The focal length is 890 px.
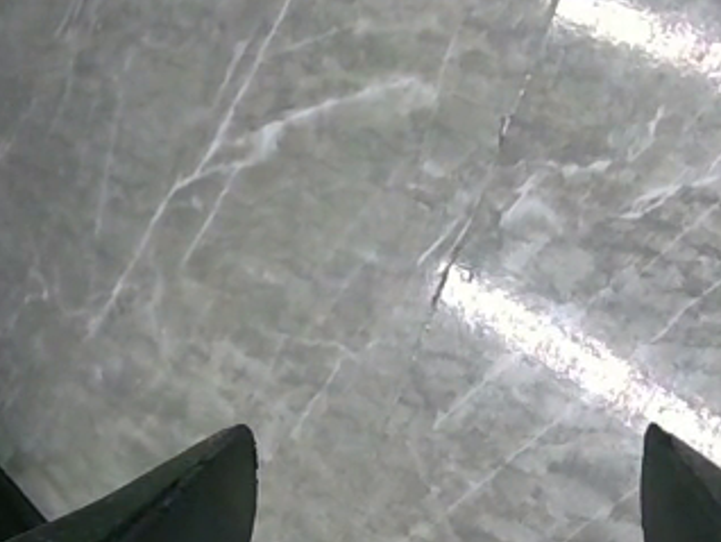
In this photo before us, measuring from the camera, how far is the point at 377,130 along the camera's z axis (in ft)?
1.183

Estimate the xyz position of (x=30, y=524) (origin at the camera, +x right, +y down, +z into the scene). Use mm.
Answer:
(-190, 148, 532)

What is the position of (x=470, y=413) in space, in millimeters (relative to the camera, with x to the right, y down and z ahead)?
(41, 54, 329)

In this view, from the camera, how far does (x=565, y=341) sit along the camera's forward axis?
0.993 feet

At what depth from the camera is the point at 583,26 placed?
0.300 m

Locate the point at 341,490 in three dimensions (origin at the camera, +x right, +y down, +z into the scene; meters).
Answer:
(-0.008, 0.092, 0.373)

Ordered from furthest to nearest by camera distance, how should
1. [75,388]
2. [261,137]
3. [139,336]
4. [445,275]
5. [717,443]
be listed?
[75,388]
[139,336]
[261,137]
[445,275]
[717,443]

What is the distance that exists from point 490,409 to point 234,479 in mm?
199

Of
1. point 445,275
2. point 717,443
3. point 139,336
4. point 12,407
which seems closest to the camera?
point 717,443

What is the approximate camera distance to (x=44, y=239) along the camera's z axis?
1.718ft

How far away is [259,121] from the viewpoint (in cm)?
40.6

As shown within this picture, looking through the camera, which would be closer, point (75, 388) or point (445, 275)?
point (445, 275)

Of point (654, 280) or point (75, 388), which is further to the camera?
point (75, 388)

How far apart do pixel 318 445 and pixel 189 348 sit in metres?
0.094

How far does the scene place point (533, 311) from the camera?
312 millimetres

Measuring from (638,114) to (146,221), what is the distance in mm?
263

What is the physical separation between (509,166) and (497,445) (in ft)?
0.333

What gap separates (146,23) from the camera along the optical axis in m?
0.460

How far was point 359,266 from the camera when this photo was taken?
1.203 feet

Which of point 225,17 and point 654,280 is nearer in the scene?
point 654,280

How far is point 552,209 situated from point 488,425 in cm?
8.2

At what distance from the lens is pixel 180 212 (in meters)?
0.443

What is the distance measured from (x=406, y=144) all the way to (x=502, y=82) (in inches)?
1.86
